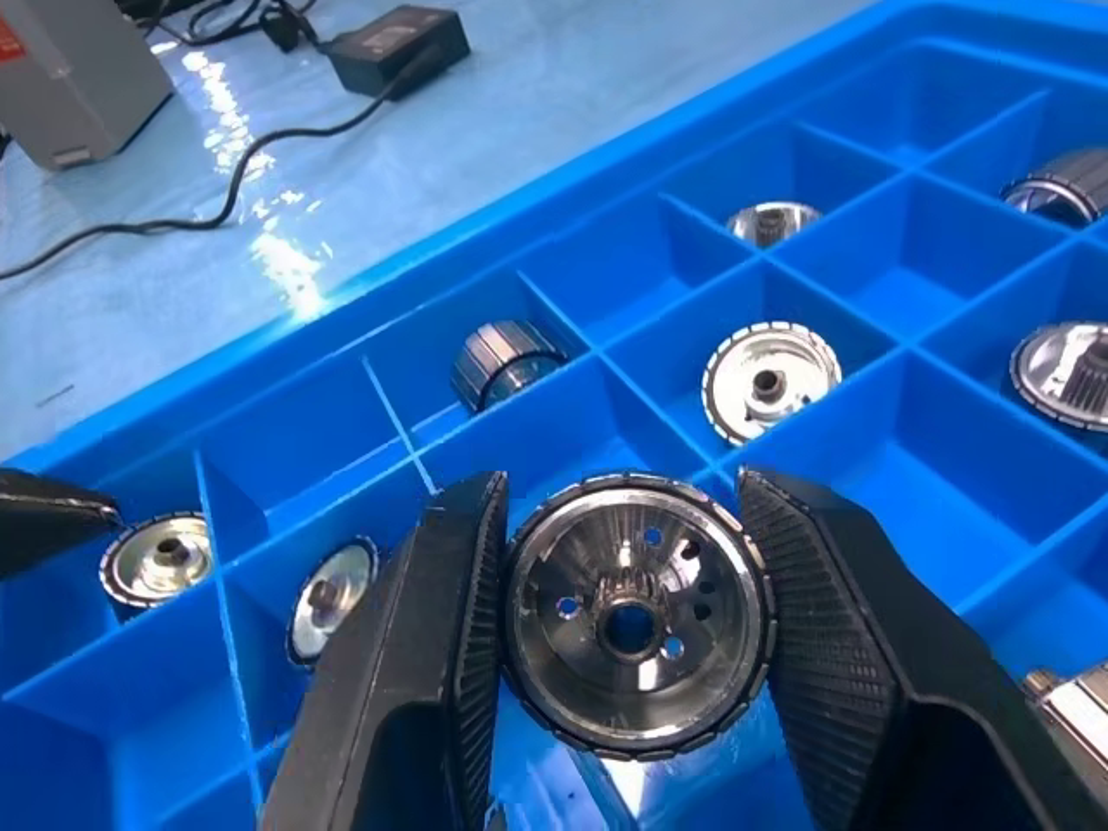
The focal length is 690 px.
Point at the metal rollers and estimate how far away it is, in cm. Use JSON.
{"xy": [636, 618], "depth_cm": 8.4}
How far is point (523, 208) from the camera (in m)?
0.20
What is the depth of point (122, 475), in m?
0.19
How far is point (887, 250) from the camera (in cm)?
21.2
